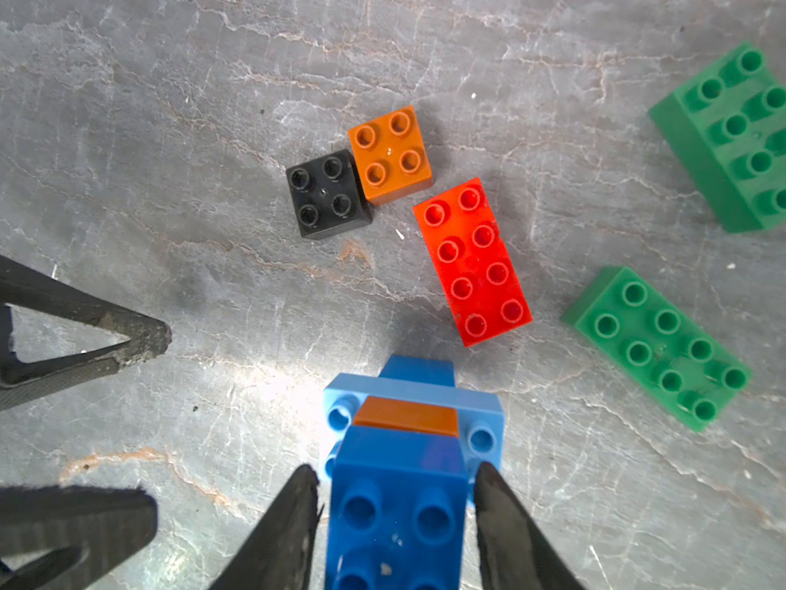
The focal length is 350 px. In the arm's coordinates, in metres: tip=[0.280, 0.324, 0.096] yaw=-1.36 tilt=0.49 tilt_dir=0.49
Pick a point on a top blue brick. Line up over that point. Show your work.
Top blue brick: at (398, 512)
Where the gripper would land: (397, 480)
Gap right in the image ≈ 0.002 m
Gap up in the image ≈ 0.002 m
Image right, in the arm's axes = (cos(yaw), sin(yaw)) = (cos(-1.36), sin(-1.36)) = (0.209, -0.978)
Image up, in the arm's axes = (-sin(yaw), cos(yaw)) = (0.978, 0.209)
Move = gap right × image right + gap up × image up = 0.002 × (0.209, -0.978) + 0.002 × (0.978, 0.209) = (0.002, -0.002) m
Goal = tip + move = (0.280, 0.324) + (0.002, -0.002) = (0.282, 0.322) m
Length of the move = √(0.002² + (-0.002)²) = 0.003 m
Lined up before moving (within 0.02 m)? 0.003 < 0.02, so yes
